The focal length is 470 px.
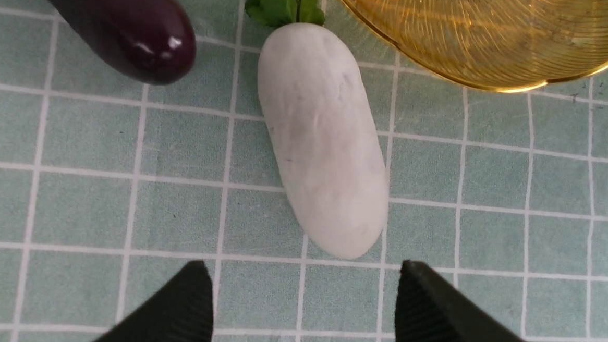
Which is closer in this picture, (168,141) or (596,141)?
(168,141)

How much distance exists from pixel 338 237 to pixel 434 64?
109mm

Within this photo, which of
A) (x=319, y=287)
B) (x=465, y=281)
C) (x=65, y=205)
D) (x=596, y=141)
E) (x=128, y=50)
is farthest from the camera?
(x=596, y=141)

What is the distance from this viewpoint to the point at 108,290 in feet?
0.77

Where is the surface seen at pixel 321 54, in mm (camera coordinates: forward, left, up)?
(227, -9, 56)

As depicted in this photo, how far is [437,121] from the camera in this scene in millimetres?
286

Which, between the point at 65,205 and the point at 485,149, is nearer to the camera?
the point at 65,205

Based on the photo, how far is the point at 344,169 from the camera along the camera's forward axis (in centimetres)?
22.0

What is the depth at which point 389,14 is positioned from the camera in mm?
285

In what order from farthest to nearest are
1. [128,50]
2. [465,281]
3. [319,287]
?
[465,281] → [319,287] → [128,50]

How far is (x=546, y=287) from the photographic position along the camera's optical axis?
0.29 metres

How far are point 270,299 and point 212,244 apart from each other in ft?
0.14

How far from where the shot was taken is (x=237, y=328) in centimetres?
24.7

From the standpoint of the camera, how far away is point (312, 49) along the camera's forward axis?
0.23m

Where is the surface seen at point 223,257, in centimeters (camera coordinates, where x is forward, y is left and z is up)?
(24.9, 4.3, -4.6)

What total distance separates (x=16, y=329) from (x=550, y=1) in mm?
363

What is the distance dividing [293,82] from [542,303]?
0.21m

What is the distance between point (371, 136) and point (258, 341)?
0.405 feet

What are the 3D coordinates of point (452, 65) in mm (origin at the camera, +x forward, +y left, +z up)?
(280, -87, 62)

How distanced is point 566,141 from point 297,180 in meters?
0.19

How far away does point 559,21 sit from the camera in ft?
1.01

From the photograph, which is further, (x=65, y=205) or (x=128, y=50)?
(x=65, y=205)

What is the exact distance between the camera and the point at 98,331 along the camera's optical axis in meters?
0.23
